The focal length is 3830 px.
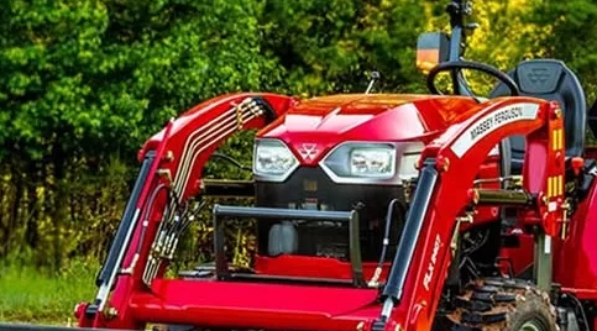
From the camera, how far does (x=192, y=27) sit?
3782cm

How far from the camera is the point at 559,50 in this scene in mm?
41809

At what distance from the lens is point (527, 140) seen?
1663 centimetres

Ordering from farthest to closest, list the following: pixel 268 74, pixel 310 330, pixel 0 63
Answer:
pixel 268 74, pixel 0 63, pixel 310 330

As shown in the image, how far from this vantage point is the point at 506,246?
55.2 ft

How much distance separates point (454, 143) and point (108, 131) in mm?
22134

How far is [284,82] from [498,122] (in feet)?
92.1

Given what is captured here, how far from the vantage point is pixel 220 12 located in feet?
125

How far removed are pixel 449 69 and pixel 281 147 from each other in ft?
9.00

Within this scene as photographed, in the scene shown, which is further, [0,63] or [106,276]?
[0,63]

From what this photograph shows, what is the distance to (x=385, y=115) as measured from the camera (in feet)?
51.1

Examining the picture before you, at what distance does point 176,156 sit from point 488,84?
15.9 meters

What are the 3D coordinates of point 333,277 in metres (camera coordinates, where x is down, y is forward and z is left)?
(0.45, 15.37, -0.14)

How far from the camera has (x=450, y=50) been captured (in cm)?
1909

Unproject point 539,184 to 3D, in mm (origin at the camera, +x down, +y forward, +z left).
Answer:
(82, 16437, -1036)

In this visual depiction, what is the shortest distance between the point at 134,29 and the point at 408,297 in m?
24.1

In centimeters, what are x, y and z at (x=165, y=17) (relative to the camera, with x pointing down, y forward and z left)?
(-148, 3826, 133)

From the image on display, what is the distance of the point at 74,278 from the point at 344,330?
17989mm

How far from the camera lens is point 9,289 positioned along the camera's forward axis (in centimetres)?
3167

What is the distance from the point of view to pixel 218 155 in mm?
17917

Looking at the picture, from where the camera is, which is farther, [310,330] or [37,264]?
[37,264]

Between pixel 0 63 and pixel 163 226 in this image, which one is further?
pixel 0 63

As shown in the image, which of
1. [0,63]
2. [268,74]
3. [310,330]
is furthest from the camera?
[268,74]
